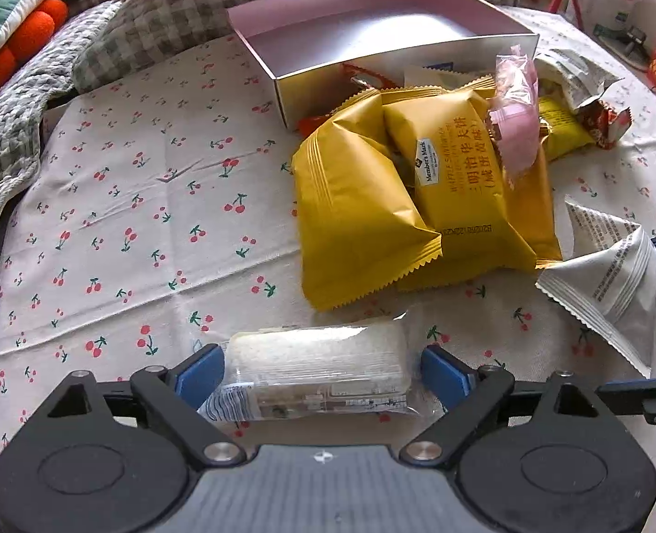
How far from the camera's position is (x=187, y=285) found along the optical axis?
0.186m

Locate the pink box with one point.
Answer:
(371, 27)

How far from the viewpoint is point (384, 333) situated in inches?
5.61

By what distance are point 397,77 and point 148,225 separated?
0.668 feet

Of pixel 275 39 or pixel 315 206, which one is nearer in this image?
pixel 315 206

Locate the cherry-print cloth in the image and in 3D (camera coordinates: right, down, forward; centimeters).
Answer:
[118,235], at (-14.8, -2.3, 20.9)

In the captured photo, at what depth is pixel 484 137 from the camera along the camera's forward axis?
14.8 cm

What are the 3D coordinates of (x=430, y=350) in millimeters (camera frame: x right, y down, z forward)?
(41, 33, 130)

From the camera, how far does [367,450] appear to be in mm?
60

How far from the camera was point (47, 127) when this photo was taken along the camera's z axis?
28.1 centimetres

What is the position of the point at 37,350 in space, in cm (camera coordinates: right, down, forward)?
(-20.6, 5.9, 17.3)

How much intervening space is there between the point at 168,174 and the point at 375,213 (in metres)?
0.172

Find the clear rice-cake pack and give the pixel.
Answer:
(320,368)

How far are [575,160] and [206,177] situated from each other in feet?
0.890

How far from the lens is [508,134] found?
15.4 centimetres

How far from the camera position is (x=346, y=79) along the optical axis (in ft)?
0.675

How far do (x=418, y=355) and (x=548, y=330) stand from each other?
74mm

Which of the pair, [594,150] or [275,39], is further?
[275,39]

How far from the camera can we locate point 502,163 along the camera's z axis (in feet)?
0.542

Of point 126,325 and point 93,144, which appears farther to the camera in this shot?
point 93,144
